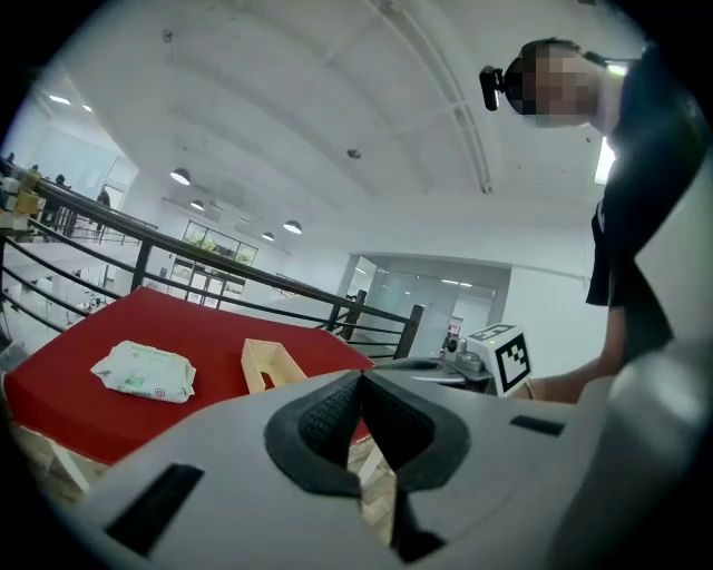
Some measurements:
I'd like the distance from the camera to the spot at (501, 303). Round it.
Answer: 3.2 metres
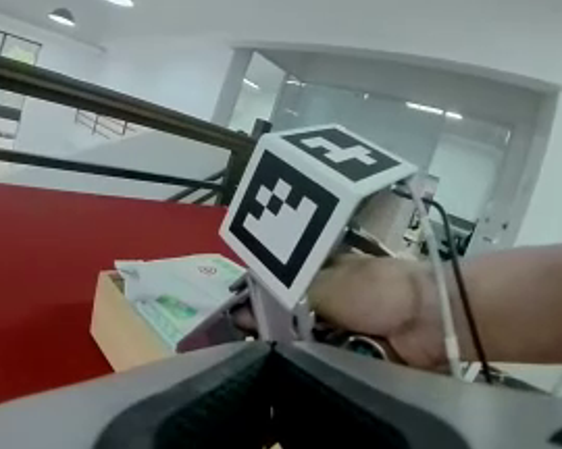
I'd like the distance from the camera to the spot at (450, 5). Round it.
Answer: 2.2 metres
